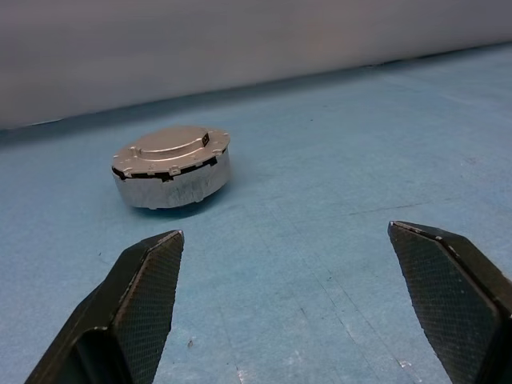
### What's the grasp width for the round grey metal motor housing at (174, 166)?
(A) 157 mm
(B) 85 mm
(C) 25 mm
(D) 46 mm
B

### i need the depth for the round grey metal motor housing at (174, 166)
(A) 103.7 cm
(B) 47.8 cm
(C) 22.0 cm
C

